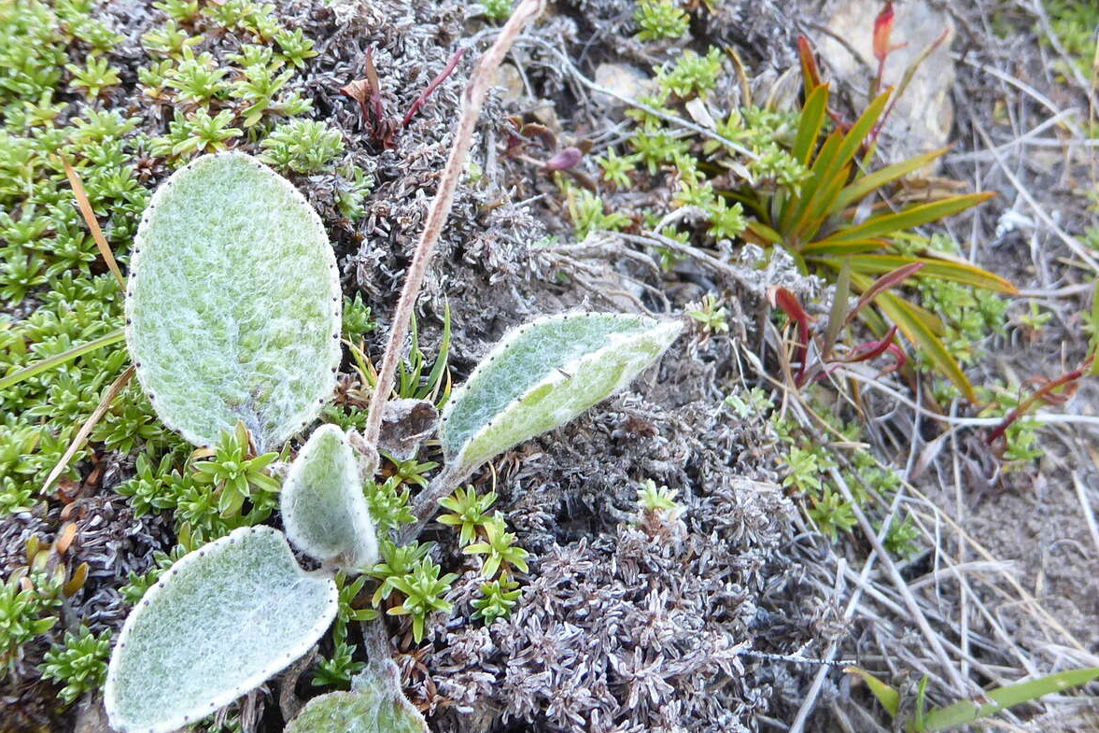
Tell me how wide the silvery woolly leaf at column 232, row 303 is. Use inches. 0.8
